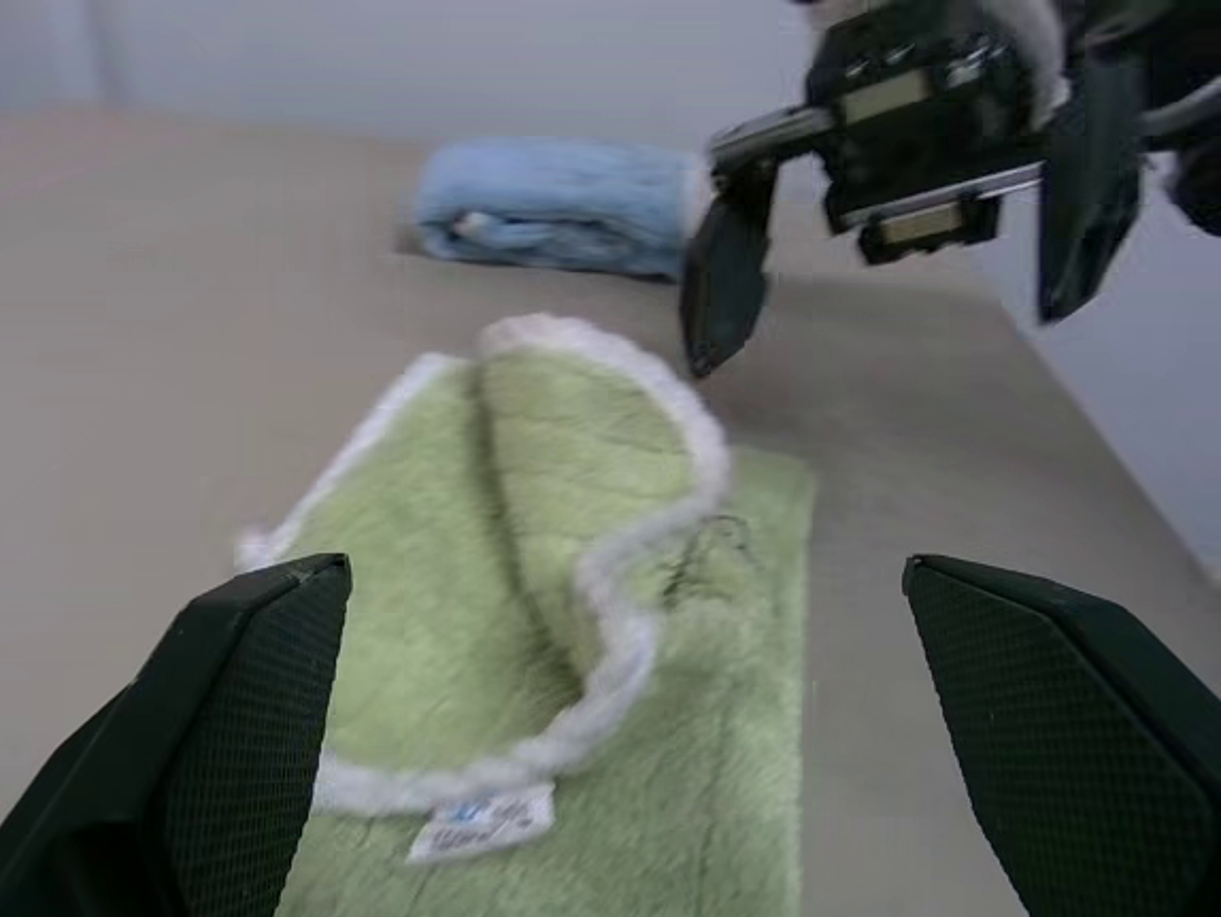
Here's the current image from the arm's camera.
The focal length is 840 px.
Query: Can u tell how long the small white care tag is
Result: Around 0.025 m long.
